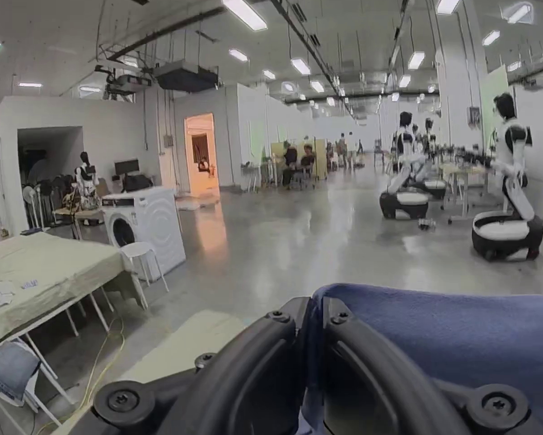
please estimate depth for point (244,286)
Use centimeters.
219.5 centimeters.
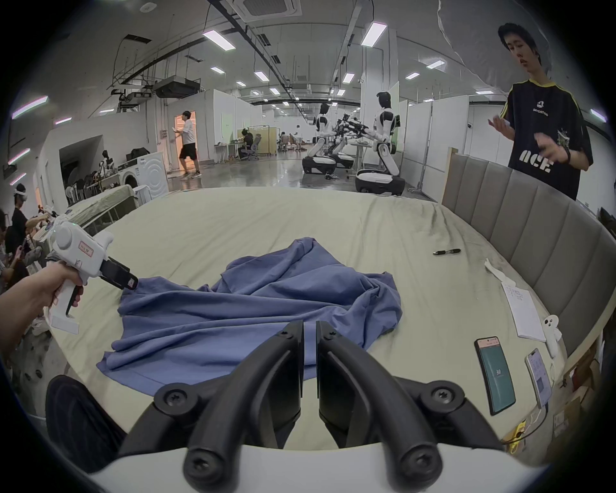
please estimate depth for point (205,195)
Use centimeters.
92.1 centimeters.
